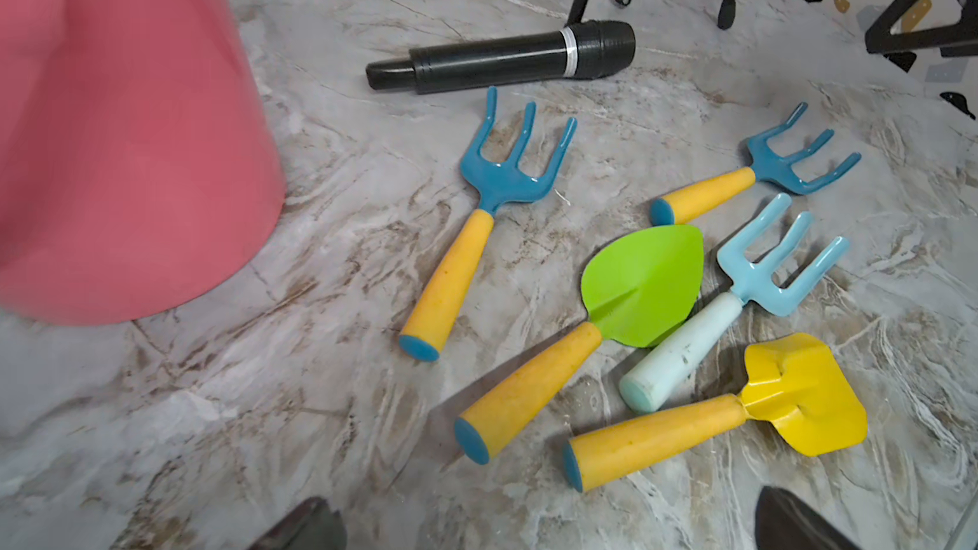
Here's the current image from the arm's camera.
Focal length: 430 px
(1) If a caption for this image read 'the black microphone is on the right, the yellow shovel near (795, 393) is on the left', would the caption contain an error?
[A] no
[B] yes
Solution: B
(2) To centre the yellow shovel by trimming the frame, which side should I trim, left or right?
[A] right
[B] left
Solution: B
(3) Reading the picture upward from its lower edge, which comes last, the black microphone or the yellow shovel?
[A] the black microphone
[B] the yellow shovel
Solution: A
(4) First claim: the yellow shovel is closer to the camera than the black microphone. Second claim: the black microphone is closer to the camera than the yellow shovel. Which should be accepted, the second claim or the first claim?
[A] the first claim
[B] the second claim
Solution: A
